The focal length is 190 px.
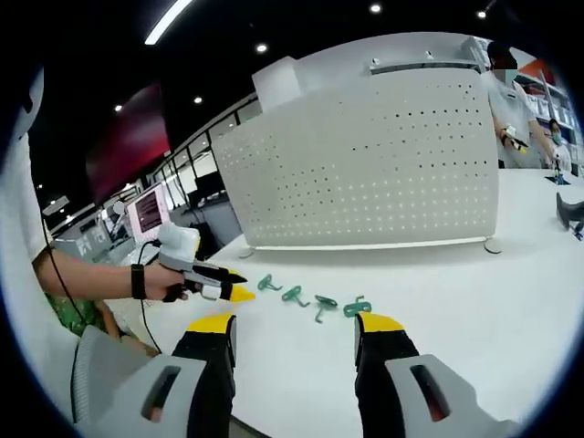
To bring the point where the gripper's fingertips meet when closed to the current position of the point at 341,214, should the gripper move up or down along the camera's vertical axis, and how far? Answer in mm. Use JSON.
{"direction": "up", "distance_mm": 80}

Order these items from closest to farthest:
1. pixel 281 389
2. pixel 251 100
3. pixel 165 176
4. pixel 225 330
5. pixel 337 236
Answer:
pixel 225 330, pixel 281 389, pixel 337 236, pixel 251 100, pixel 165 176

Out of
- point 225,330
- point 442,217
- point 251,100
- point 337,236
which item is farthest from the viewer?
point 251,100

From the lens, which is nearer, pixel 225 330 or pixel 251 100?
pixel 225 330

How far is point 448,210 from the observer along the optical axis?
1.010ft

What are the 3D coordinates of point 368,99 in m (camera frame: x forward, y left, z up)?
(0.292, -0.139, 0.240)

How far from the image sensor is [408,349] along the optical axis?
6.2cm

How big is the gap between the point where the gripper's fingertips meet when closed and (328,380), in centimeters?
15.2

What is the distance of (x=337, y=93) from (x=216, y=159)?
39.5 centimetres

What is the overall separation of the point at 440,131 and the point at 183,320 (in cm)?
67.4

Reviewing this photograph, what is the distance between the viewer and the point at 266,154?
449 millimetres

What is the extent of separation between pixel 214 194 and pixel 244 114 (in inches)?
76.42

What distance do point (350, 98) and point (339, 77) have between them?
2591 mm

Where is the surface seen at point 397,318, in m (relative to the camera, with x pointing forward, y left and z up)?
(0.234, -0.152, -0.139)

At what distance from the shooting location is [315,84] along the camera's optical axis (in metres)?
2.25

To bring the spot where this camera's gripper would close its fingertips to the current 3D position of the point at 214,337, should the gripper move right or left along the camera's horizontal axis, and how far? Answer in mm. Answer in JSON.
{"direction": "left", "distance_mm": 49}

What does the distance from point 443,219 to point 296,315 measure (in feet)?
1.17

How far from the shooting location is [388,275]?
1.083 feet

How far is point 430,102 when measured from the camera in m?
0.24

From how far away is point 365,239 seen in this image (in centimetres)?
43.2

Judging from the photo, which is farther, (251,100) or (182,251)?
(251,100)

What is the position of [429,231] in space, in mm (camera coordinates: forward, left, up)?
(348, -293, -12)

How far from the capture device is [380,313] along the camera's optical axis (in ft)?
0.84

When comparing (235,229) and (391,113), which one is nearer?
(391,113)

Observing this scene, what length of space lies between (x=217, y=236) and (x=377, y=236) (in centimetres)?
248.6

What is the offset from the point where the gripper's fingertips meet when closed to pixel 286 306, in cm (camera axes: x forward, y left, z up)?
(21.4, 2.8, -9.7)

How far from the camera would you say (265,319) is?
0.32m
